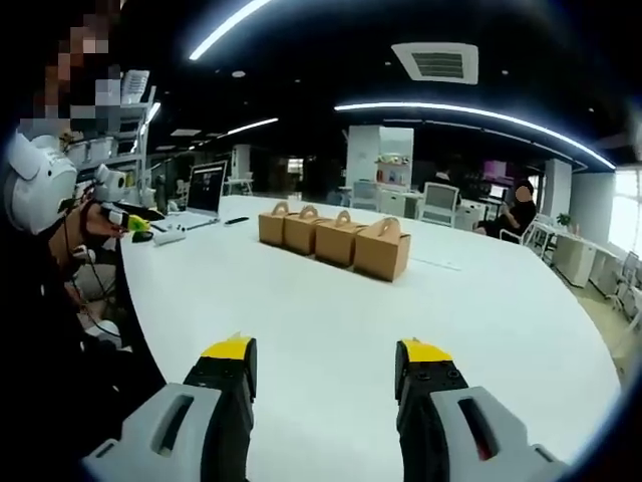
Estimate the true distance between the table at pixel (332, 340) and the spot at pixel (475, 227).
Roughly 272.9 centimeters
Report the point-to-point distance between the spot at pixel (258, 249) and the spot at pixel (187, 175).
Roughly 619.0 centimeters
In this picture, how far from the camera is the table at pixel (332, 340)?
Roughly 25.8 centimeters
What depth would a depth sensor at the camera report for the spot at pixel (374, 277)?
Roughly 43.6 centimeters
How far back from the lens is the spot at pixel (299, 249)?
Roughly 54.6 centimeters
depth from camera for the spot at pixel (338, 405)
Roughly 16.4 centimeters
